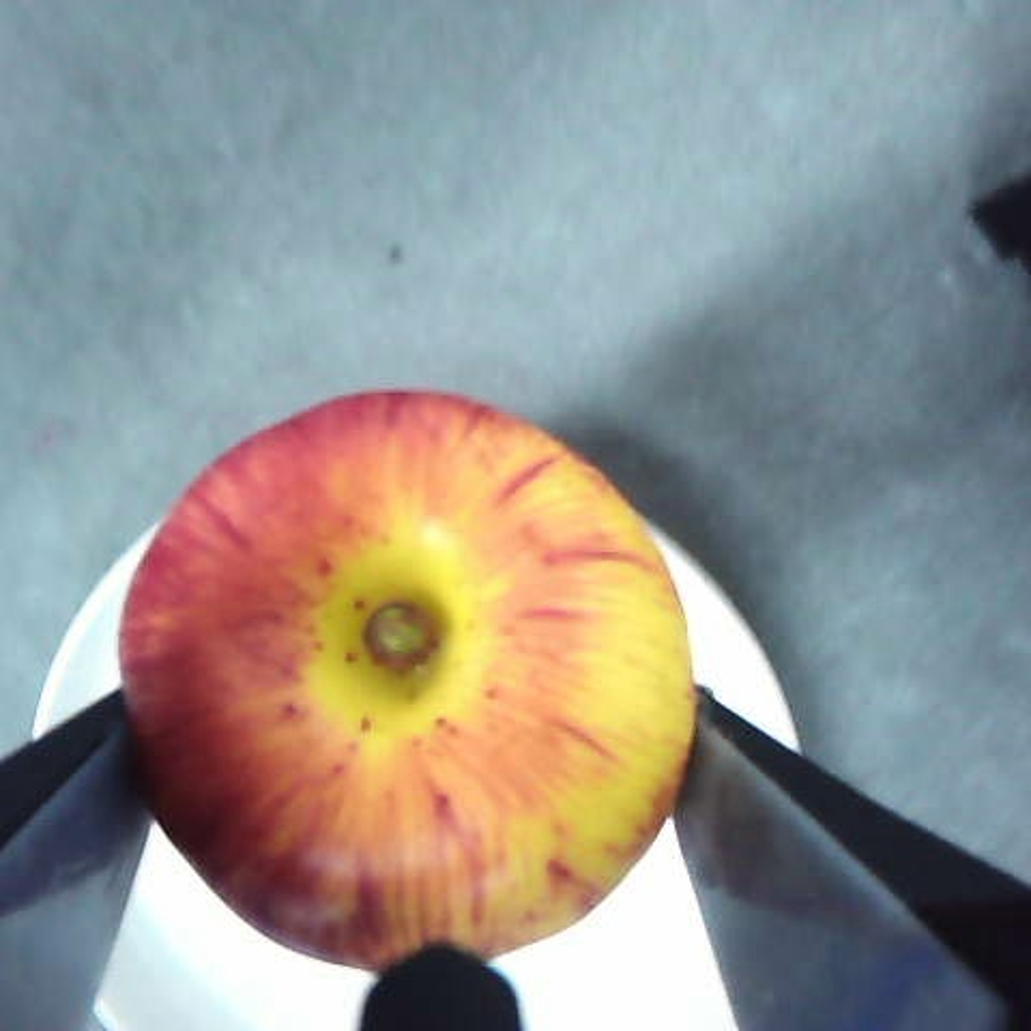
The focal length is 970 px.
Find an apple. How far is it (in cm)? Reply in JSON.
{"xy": [404, 645], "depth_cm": 10.5}
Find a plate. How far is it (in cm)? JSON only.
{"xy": [190, 965], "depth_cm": 28.4}
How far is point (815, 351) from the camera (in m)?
0.253
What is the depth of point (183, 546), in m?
0.109
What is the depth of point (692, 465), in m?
0.259
